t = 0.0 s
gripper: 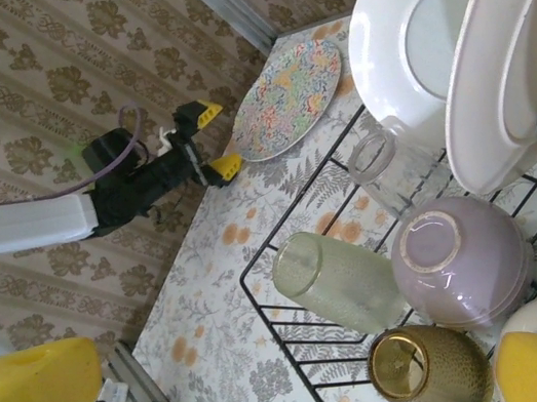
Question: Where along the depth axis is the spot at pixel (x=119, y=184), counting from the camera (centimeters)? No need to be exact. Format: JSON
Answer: {"result_cm": 60}

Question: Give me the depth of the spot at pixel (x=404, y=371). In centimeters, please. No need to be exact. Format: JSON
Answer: {"result_cm": 27}

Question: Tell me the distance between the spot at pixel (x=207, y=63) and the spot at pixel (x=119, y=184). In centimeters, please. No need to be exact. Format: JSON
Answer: {"result_cm": 39}

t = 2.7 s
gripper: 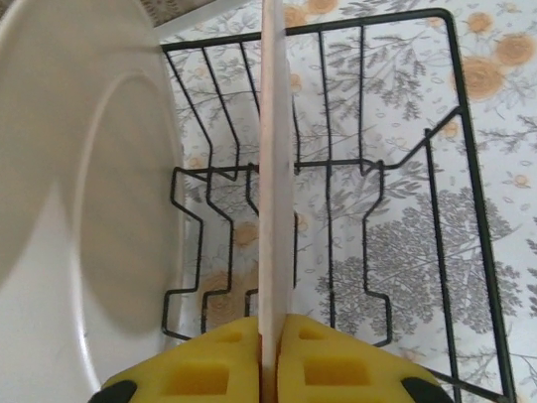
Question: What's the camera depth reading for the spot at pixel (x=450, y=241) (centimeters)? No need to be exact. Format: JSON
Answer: {"result_cm": 30}

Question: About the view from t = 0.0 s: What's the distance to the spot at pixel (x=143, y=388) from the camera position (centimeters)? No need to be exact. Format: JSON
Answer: {"result_cm": 68}

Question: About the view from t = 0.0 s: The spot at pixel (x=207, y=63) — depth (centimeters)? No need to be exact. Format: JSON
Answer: {"result_cm": 87}

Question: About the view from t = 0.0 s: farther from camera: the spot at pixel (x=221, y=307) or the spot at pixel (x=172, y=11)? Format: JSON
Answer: {"result": "spot at pixel (x=172, y=11)"}

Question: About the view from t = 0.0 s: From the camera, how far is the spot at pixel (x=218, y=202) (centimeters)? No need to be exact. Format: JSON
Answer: {"result_cm": 76}

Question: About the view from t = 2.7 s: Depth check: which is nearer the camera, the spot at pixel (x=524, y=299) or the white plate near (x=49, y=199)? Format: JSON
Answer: {"result": "white plate near (x=49, y=199)"}

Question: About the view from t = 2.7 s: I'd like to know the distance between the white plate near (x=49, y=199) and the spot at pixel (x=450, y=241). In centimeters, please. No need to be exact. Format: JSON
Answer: {"result_cm": 28}

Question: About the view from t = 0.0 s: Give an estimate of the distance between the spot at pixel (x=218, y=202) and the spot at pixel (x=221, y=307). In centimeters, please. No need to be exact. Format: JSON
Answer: {"result_cm": 21}

